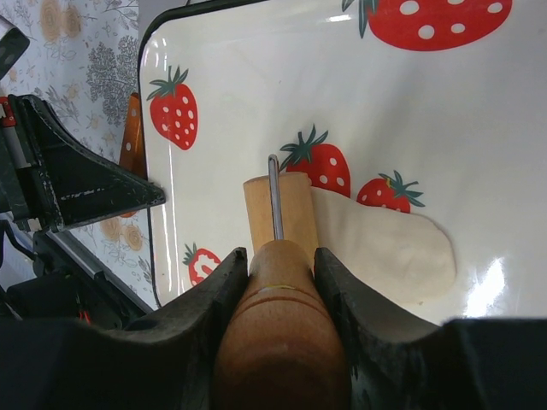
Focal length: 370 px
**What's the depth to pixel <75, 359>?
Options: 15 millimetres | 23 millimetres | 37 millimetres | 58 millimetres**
37 millimetres

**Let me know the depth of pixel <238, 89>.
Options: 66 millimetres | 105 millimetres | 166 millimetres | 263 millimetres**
263 millimetres

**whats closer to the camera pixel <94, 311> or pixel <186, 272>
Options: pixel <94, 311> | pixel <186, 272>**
pixel <186, 272>

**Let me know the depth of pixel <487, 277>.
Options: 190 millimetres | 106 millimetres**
190 millimetres

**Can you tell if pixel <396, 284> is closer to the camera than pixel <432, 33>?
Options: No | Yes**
No

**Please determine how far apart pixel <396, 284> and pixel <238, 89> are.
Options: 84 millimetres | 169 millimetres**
169 millimetres

